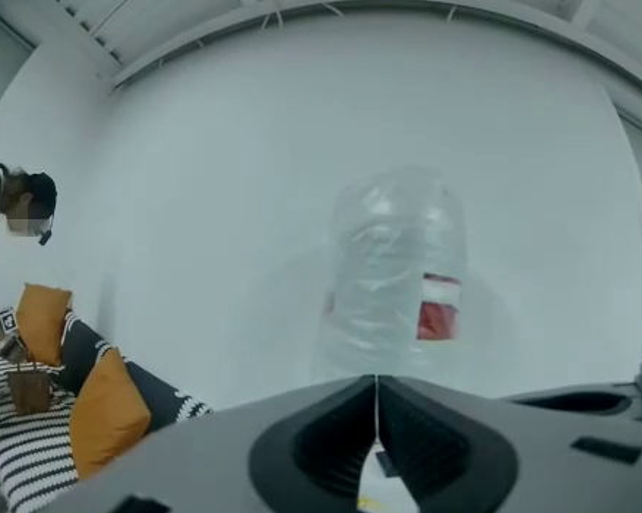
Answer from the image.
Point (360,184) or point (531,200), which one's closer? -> Point (360,184).
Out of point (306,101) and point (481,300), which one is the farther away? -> Point (306,101).
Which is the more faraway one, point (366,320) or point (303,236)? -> Point (303,236).
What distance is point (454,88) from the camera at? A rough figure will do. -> ~65 centimeters.
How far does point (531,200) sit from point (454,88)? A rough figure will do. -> ~55 centimeters.
